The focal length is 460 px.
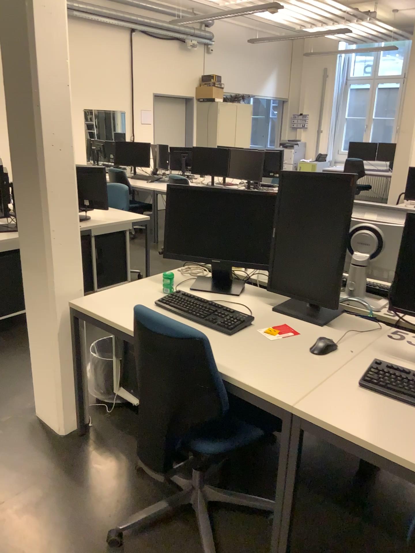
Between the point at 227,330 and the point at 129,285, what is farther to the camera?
the point at 129,285

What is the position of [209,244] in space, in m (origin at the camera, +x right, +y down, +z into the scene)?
(0.01, -0.13, 2.26)

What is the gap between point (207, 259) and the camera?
7.46 ft

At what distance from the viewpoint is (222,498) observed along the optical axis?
1793 millimetres

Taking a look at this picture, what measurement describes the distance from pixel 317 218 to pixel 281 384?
0.77 m

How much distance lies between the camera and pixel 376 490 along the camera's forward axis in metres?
2.06

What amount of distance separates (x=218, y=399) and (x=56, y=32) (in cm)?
153

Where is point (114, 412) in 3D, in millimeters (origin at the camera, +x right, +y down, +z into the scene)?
(-496, 766, 2480)

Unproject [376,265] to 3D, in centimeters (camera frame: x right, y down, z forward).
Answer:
(81, -2, 219)

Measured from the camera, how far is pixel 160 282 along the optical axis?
2336mm

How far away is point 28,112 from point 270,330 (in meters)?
1.35

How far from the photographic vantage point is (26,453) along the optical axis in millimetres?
2188

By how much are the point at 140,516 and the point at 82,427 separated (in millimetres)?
661

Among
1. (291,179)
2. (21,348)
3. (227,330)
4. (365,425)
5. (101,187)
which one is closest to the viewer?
(365,425)

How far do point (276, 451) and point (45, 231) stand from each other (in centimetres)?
132

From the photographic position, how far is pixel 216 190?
2211 millimetres

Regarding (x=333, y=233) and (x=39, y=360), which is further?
(x=39, y=360)

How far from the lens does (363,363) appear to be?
64.8 inches

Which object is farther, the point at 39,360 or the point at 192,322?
the point at 39,360

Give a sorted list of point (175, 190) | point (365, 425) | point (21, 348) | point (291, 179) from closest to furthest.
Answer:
point (365, 425) < point (291, 179) < point (175, 190) < point (21, 348)

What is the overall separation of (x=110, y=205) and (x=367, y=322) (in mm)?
2927

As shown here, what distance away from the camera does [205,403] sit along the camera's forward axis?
1480mm

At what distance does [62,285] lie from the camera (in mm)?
2111
